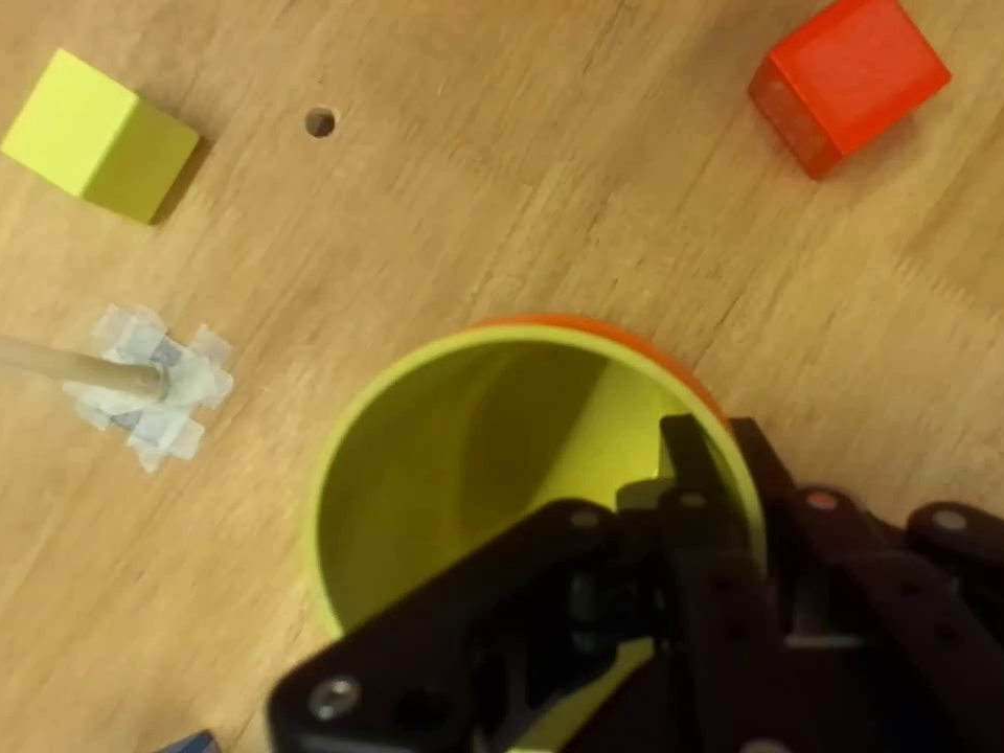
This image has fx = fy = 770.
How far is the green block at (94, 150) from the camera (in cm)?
21.4
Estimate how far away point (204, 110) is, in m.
0.245
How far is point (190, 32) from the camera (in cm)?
24.5
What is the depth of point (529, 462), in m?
0.214
